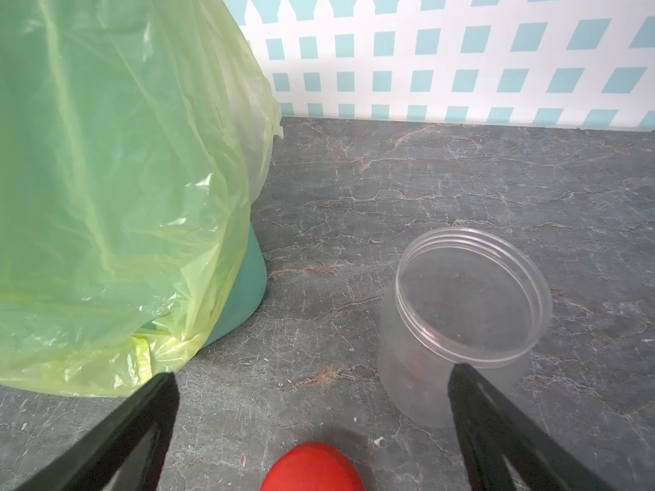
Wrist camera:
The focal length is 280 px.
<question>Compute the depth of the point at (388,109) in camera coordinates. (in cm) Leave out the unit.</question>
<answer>47.8</answer>
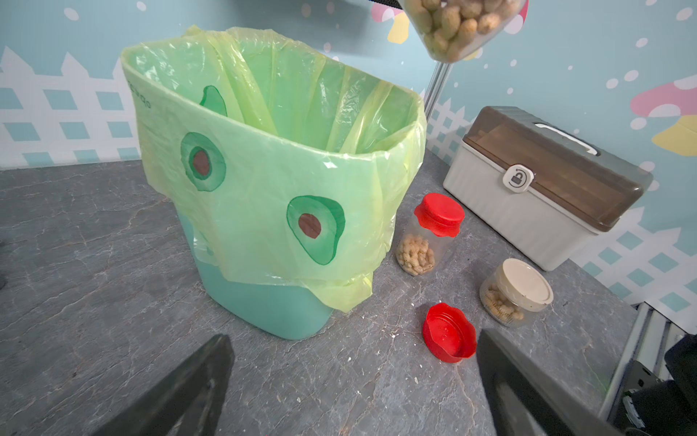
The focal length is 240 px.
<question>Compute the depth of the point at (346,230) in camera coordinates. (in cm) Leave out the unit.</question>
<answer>15.7</answer>
